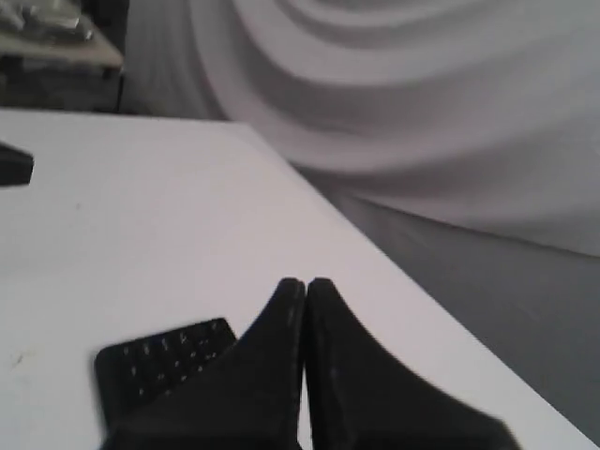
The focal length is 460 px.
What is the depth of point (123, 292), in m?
0.547
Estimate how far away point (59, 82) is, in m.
2.008
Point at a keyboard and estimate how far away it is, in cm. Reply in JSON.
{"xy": [138, 370], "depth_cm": 44.7}
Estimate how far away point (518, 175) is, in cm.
103.6
